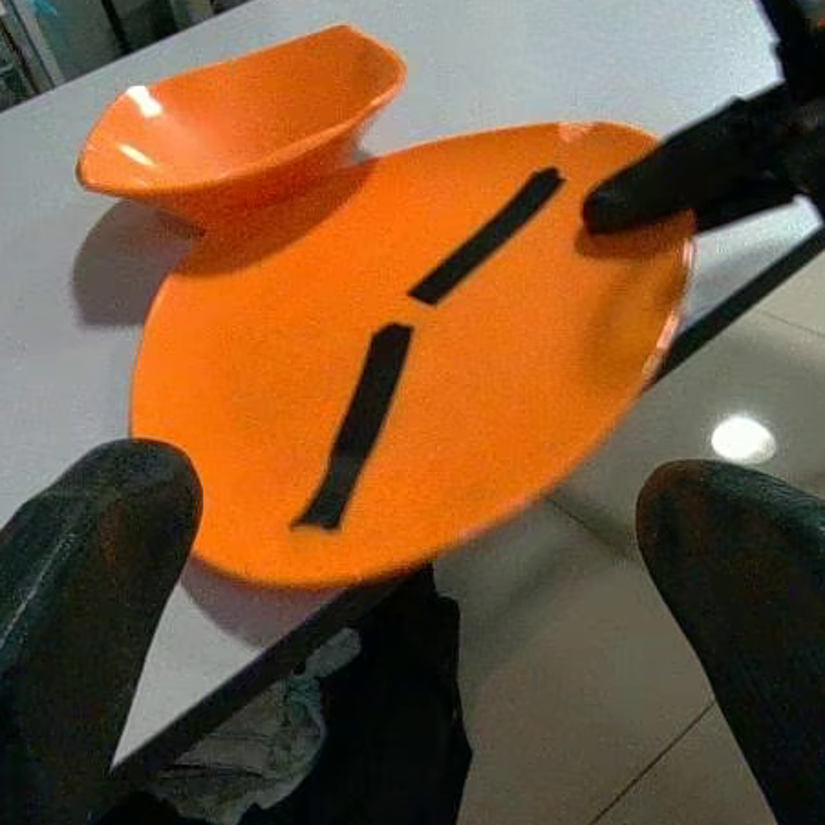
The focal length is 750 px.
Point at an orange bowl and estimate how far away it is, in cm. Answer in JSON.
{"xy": [216, 139], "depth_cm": 45.7}
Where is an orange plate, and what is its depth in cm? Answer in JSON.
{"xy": [535, 357], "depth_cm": 25.2}
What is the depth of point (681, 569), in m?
0.093
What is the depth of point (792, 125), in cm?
21.6
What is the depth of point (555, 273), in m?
0.276
